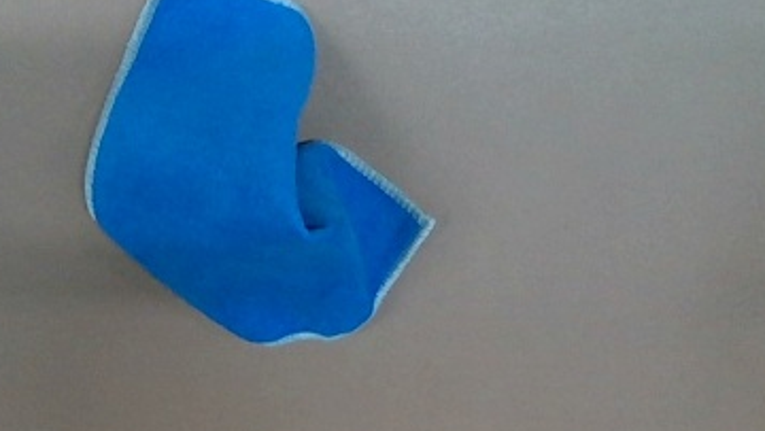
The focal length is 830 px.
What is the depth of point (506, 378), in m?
0.493
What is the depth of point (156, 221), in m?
0.432
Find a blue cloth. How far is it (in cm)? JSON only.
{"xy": [281, 236], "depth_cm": 38.5}
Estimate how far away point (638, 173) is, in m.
0.441
